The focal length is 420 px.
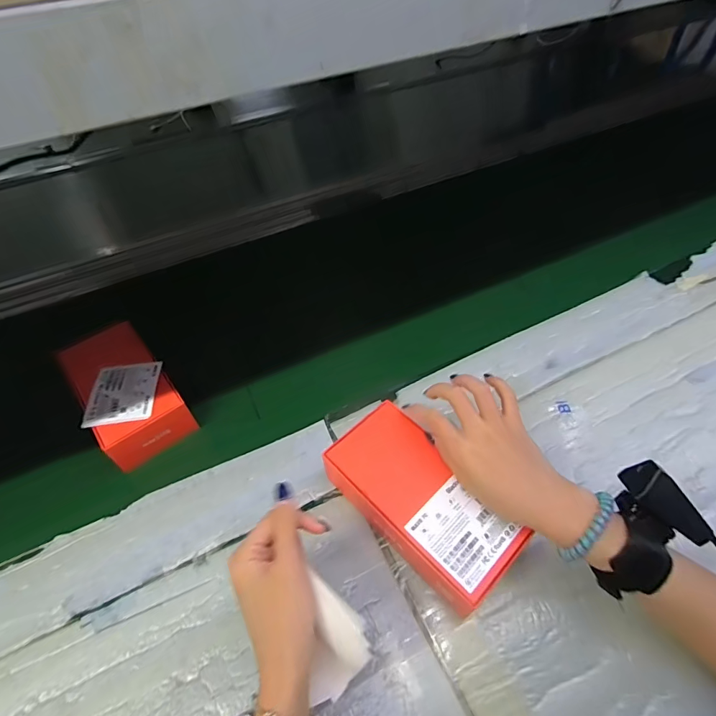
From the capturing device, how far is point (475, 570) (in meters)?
0.34

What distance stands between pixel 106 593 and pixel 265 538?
200mm

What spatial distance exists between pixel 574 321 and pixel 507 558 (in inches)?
14.33

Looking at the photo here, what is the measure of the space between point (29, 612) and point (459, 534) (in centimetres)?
39.0

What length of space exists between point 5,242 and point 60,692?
1191 mm

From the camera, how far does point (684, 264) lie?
25.90 inches

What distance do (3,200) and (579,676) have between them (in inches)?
57.41

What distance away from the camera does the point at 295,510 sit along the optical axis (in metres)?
0.32

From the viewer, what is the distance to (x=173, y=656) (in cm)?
35.5

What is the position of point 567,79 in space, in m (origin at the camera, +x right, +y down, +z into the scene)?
(0.834, -1.109, 1.681)

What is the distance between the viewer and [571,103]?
174.9 cm

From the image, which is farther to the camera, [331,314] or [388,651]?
[331,314]

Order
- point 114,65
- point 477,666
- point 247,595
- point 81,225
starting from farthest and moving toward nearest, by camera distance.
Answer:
point 81,225 > point 477,666 > point 247,595 > point 114,65

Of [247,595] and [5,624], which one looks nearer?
[247,595]

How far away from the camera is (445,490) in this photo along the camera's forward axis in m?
0.38

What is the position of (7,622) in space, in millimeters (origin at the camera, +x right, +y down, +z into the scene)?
(-314, 237, 379)

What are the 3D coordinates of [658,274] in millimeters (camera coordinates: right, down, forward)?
(457, -126, 641)

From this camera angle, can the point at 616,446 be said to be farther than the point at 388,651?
Yes

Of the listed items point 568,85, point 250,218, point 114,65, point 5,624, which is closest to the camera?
point 114,65

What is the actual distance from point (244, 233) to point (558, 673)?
0.81 m

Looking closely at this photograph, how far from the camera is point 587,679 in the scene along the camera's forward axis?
34.1 centimetres

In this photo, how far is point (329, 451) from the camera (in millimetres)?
407

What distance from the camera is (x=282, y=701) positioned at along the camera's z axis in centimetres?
26.2
